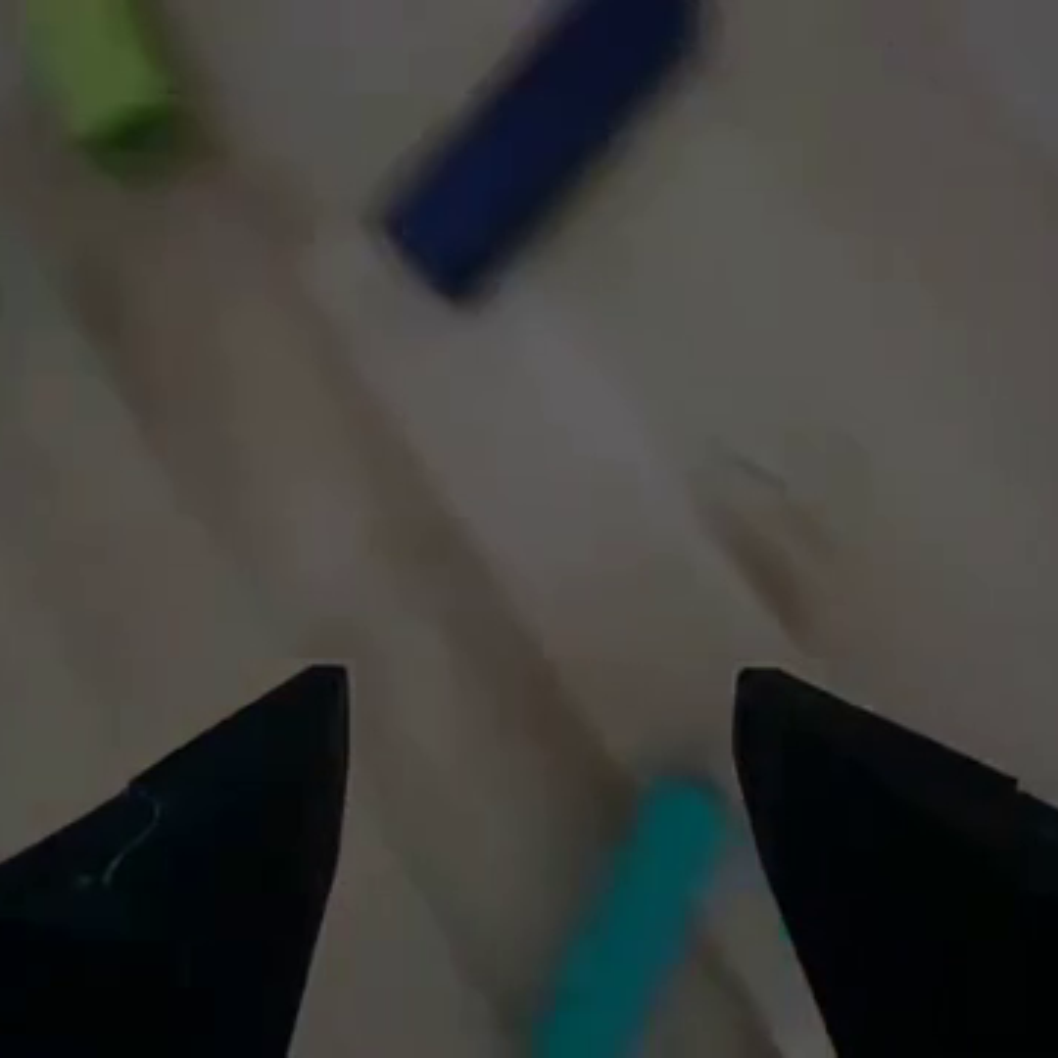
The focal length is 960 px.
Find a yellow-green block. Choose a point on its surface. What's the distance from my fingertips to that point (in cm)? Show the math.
Where the fingertips would meet: at (550, 694), depth: about 10.9 cm
Yellow-green block: at (107, 89), depth: about 20.8 cm
Ahead = object depth - fingertip depth = 20.8 - 10.9 = 9.9 cm
Right of the fingertips: about -8.8 cm
Down from the fingertips: about -11.6 cm
Total distance = sqrt(ahead^2 + right^2 + down^2) = sqrt(9.9^2 + (-8.8)^2 + (-11.6)^2) = 17.6 cm
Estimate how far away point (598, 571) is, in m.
0.195
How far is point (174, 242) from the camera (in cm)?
21.8
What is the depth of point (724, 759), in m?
0.189
